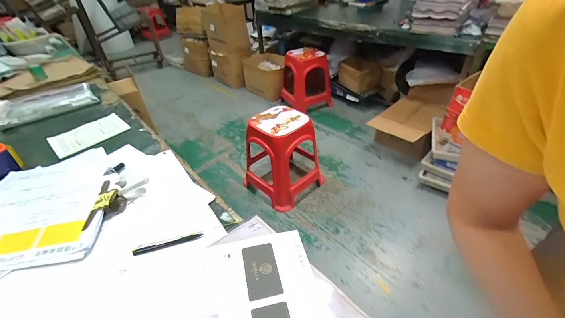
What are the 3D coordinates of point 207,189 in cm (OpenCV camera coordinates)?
(-18.7, 7.6, 67.5)

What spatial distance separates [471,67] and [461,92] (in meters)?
0.318

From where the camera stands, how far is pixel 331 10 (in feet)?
8.482

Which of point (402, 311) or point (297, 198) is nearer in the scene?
point (402, 311)

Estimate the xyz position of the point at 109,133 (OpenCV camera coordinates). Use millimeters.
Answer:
(-569, -85, 892)

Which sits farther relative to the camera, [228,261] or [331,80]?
[331,80]

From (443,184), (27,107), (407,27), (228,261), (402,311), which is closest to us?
(228,261)

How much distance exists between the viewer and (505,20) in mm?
1380

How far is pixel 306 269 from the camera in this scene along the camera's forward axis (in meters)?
0.424

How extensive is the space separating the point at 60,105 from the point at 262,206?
3.600 feet

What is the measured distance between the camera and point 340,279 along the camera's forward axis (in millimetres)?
1281

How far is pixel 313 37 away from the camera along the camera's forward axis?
2.362m

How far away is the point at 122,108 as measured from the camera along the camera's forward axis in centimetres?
100.4

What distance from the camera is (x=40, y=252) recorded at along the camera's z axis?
54.4 cm

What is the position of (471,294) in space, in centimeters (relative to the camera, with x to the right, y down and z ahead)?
(80.7, 57.8, 115.6)

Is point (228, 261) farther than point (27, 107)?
No

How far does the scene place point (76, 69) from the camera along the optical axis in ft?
4.460

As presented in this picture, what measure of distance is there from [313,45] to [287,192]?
1.393 meters

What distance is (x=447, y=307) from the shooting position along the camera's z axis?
115.9cm

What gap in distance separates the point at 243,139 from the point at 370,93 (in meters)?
1.093

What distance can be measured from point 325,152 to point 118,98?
4.441 feet

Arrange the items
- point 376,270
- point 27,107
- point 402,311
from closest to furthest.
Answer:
point 27,107
point 402,311
point 376,270

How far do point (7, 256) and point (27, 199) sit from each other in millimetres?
174
